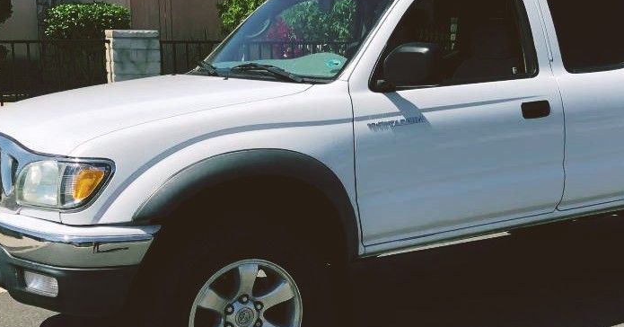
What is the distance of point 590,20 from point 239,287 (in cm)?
261

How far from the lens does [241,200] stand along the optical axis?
12.8ft

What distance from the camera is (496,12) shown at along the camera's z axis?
15.8 ft

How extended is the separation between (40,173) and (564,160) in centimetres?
263

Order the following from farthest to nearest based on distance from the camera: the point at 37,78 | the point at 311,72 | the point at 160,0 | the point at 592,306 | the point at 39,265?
the point at 160,0
the point at 37,78
the point at 592,306
the point at 311,72
the point at 39,265

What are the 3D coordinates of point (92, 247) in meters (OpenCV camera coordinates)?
(-0.85, 0.33, 3.47)

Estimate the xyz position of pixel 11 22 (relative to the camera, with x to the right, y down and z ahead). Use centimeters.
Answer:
(-537, -253, 1604)

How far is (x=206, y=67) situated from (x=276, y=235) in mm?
1515

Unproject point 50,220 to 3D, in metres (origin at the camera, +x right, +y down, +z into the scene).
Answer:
(-1.05, 0.23, 3.59)

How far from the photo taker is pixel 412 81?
159 inches

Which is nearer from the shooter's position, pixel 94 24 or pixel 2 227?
pixel 2 227

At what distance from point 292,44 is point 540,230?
299 cm

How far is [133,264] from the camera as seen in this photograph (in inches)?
138

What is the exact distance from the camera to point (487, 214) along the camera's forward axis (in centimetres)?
444

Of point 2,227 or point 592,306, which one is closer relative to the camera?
point 2,227

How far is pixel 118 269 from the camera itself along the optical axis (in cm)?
349

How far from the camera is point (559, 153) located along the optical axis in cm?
463

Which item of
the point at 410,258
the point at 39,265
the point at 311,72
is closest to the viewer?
the point at 39,265

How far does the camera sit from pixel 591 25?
5.00 meters

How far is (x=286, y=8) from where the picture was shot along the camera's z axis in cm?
512

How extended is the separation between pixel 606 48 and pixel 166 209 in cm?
282

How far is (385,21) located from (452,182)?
85 centimetres

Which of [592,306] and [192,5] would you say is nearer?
[592,306]
